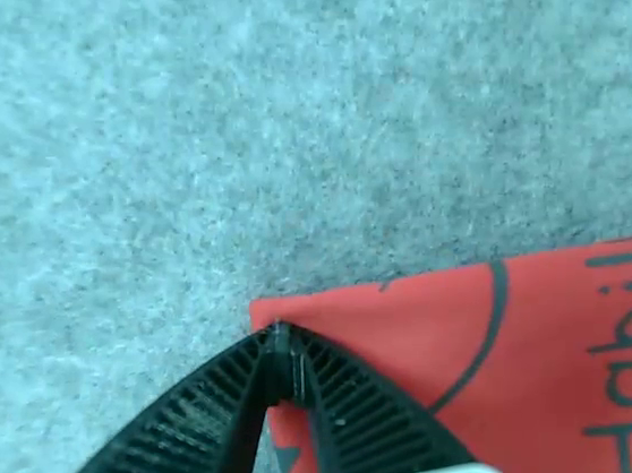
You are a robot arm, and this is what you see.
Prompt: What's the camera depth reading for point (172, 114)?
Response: about 0.126 meters

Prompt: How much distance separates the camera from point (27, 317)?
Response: about 0.131 meters

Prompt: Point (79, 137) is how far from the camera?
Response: about 0.127 meters

